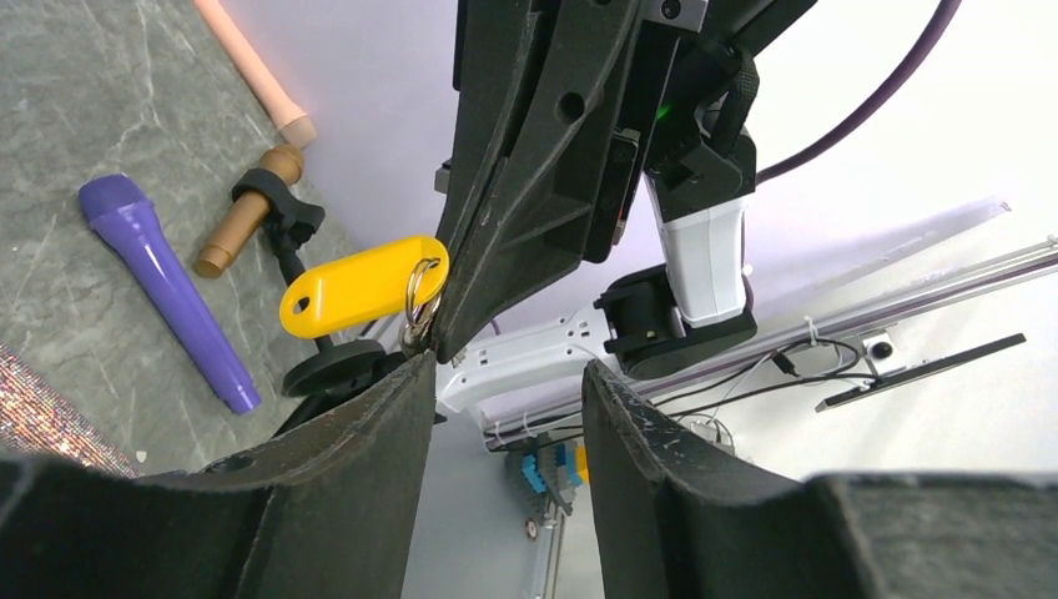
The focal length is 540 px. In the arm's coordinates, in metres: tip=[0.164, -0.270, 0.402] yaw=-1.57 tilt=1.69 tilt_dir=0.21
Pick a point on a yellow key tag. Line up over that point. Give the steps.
Yellow key tag: pixel (354, 290)
Where the gripper would land: left of the picture
Gap right in the picture ≈ -0.037 m (measured parallel to the ground, though from here the point appears right of the landing spot)
Gap up in the picture ≈ 0.009 m
Picture right, in the arm's axes = (cos(yaw), sin(yaw)) = (cos(-1.57), sin(-1.57)) = (0.001, -1.000)
Picture up, in the arm's axes = (-sin(yaw), cos(yaw)) = (1.000, 0.001)
Move = gap right × picture right + gap up × picture up = -0.037 × (0.001, -1.000) + 0.009 × (1.000, 0.001) = (0.009, 0.037) m
Goal = tip + move = (0.164, -0.270) + (0.009, 0.037) = (0.173, -0.233) m
Distance to move = √(0.009² + 0.037²) = 0.038 m
Already lined up (within 0.02 m)? 0.038 ≥ 0.02, so no
